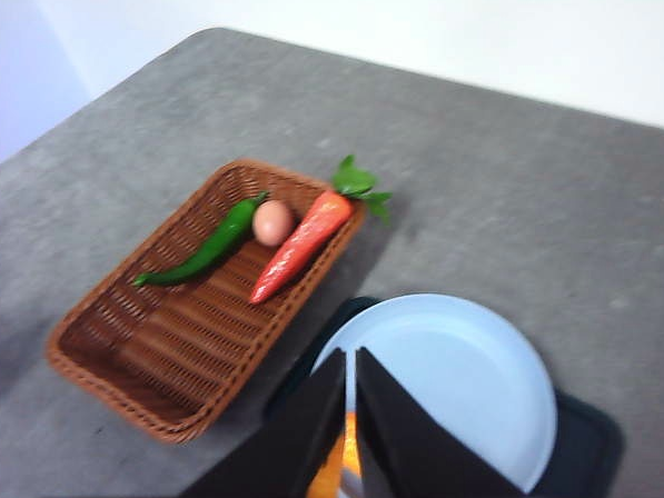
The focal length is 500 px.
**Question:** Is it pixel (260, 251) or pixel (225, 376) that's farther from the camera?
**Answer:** Pixel (260, 251)

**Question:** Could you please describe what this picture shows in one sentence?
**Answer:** A dark gripper reaches over a grey surface with a light blue plate on something flat and dark, beside a brown woven basket holding a green pepper, an egg-like object and a red carrot-like item with green leaves.

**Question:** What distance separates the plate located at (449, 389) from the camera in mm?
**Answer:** ~440mm

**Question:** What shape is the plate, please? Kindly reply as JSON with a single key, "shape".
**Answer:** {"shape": "round"}

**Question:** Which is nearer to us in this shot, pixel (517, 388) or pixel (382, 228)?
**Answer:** Pixel (517, 388)

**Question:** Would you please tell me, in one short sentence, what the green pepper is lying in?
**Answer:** The green pepper is lying in the brown woven basket.

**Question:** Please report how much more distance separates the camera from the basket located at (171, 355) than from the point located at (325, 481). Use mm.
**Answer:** ~415mm

